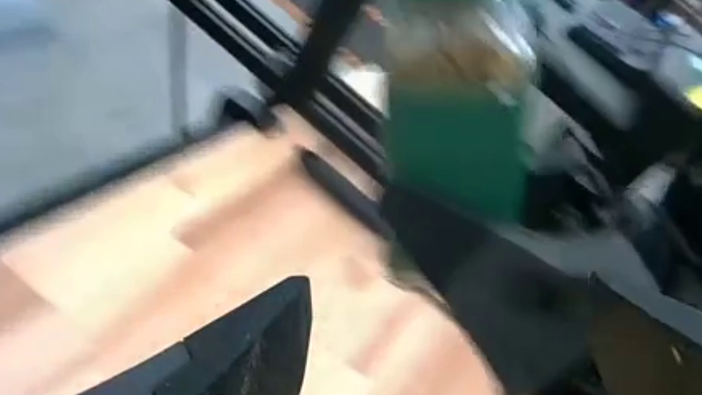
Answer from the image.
What's the depth to pixel (x=546, y=182)?
Answer: Roughly 20.2 centimetres
Determine whether pixel (x=402, y=36) or pixel (x=177, y=203) is closer to the camera.
Answer: Pixel (x=402, y=36)
Quick one: pixel (x=410, y=182) nearer the lens than pixel (x=624, y=230)?
Answer: Yes
Which is closer to the camera if you compare pixel (x=686, y=219) and pixel (x=320, y=362)?
Answer: Pixel (x=686, y=219)
how far pixel (x=686, y=219) from pixel (x=410, y=182)
Answer: Roughly 10.4 centimetres
